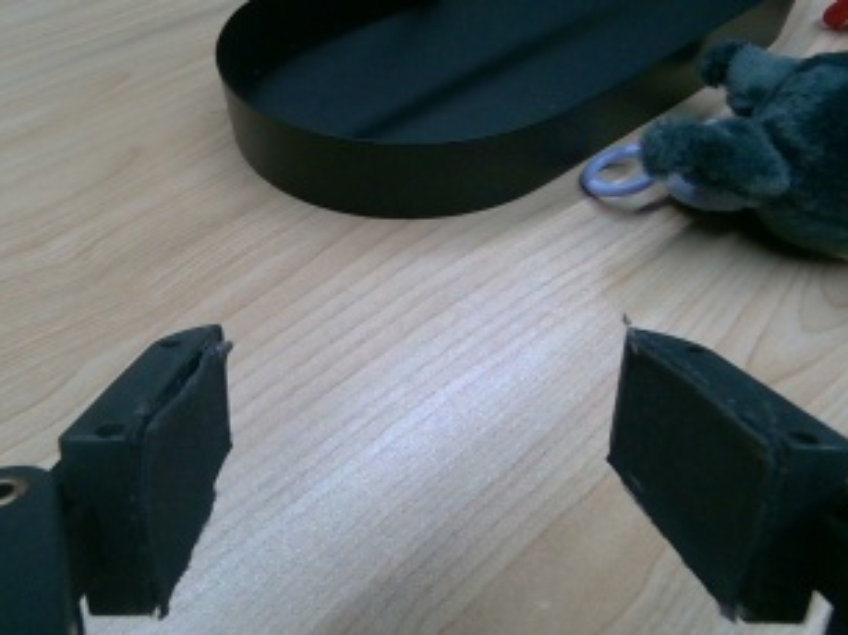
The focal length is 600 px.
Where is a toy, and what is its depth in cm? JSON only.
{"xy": [827, 156], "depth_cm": 16.7}
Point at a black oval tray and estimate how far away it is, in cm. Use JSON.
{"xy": [414, 106], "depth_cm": 24.8}
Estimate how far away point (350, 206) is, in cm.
21.0
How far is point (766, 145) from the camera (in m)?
0.172
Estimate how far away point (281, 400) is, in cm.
16.6
